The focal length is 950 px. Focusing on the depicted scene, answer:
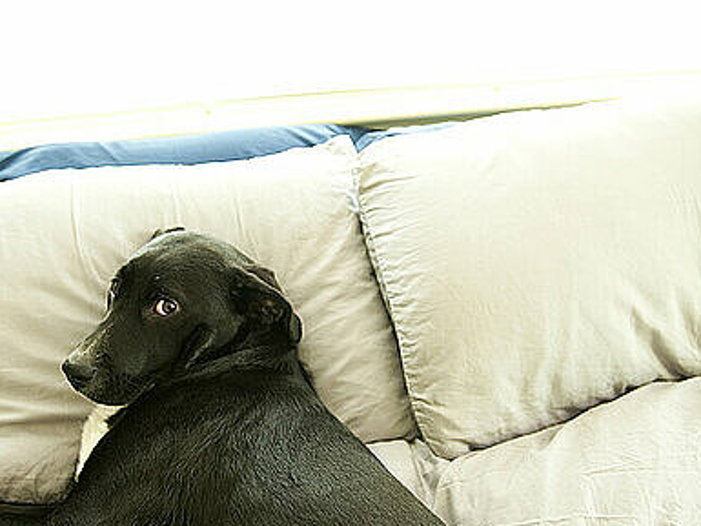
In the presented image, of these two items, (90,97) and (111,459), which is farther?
(90,97)

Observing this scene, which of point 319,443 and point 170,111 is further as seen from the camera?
point 170,111

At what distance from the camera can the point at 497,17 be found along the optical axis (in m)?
2.22

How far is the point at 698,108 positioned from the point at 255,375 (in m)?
0.92

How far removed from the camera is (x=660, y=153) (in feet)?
5.29

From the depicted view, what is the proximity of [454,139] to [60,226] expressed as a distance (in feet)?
2.22

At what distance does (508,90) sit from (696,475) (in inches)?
45.6

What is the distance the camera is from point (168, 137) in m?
1.89

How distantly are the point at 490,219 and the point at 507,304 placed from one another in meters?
0.14

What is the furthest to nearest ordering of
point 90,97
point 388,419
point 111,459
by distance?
point 90,97, point 388,419, point 111,459

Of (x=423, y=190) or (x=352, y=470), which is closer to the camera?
(x=352, y=470)

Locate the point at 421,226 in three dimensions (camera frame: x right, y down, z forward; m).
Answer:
(0.11, -0.06, 1.54)

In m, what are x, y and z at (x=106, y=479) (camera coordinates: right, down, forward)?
(-0.31, 0.28, 1.21)

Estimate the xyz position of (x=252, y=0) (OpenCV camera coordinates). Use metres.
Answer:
(-0.21, -0.57, 2.06)

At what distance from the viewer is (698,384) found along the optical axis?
5.01 ft

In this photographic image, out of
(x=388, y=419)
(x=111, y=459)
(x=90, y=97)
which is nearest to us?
(x=111, y=459)

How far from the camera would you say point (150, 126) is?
2.02 m

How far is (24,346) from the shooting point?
1.42 metres

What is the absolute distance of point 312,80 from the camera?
2153mm

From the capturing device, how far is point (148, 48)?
80.1 inches

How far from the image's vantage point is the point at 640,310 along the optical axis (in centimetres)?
152

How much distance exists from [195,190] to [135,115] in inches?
23.2

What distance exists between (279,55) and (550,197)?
2.72ft
